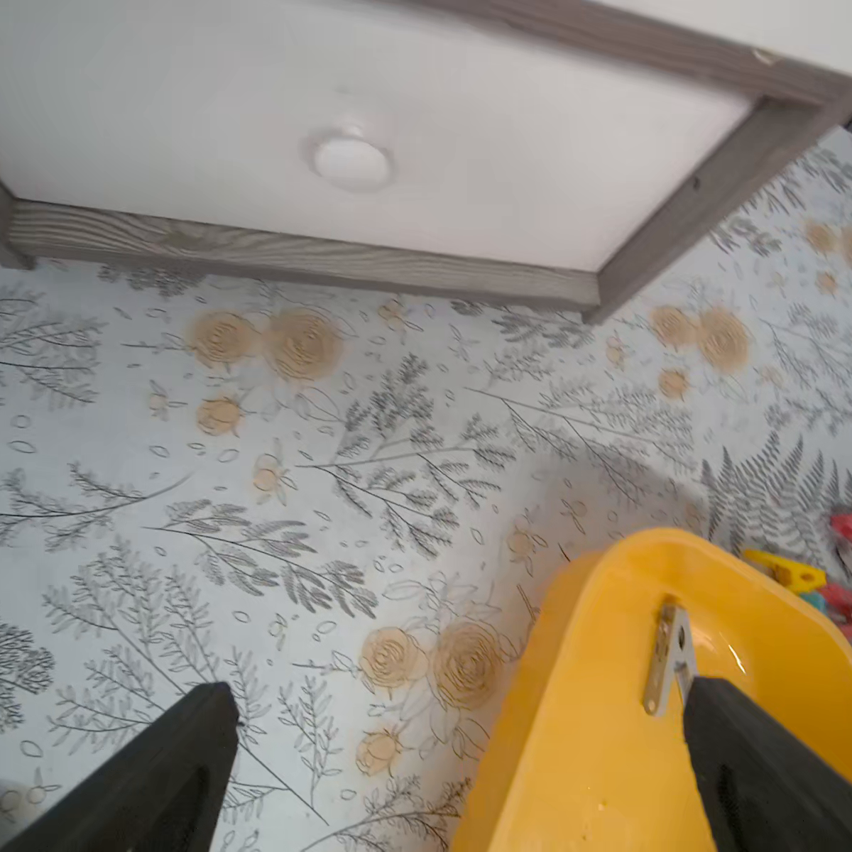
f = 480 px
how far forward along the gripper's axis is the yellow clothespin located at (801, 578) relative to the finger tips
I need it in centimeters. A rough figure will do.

17

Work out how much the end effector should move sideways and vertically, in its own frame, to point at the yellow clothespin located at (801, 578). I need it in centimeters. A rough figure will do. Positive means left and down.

-22, 13

